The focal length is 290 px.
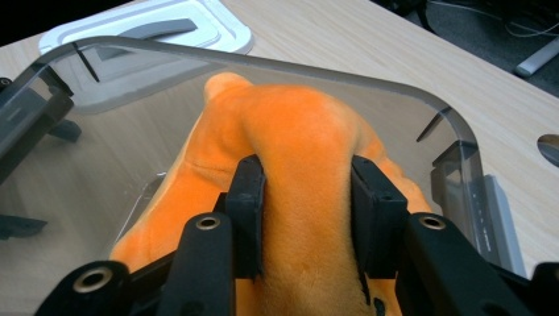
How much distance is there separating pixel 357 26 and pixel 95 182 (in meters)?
0.39

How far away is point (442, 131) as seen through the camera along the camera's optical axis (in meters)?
0.15

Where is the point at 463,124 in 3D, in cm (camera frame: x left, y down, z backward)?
(-9.6, -1.8, -14.8)

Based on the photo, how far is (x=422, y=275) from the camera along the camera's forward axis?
6.1cm

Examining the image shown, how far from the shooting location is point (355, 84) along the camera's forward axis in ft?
0.52

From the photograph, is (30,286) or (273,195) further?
(30,286)

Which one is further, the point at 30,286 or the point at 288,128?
the point at 30,286

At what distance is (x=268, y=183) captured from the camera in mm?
89

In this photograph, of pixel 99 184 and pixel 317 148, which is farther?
pixel 99 184

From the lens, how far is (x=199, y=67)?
190mm

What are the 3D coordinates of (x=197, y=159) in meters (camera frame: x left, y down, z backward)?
(0.037, 0.001, -0.130)

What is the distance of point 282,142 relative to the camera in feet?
0.30

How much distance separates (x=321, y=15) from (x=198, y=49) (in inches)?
12.00

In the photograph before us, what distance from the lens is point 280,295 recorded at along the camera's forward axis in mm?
81

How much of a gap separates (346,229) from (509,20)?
2034 mm

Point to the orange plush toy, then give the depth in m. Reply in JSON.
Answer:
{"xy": [290, 150], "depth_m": 0.090}

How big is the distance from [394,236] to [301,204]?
1.05 inches

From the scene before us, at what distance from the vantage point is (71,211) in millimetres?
247
